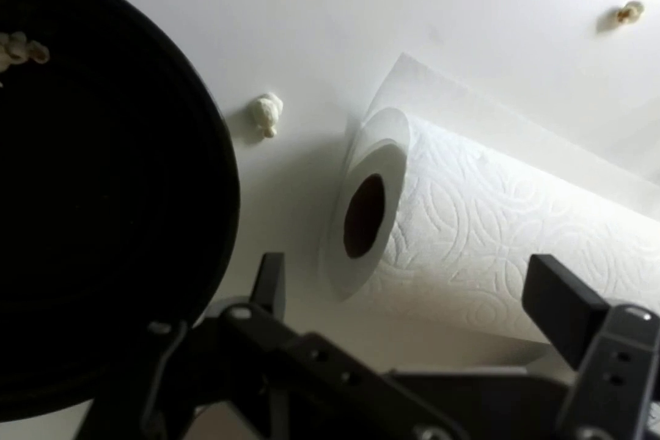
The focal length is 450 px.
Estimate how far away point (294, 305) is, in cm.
28.3
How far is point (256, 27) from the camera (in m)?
0.236
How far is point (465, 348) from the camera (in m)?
0.349
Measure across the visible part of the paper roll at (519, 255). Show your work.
Physical size ≈ 9.7 cm
Edge pixels: (489, 332), (552, 176)
Size in the image = √((552 - 489)² + (332 - 176)²) = 168 px
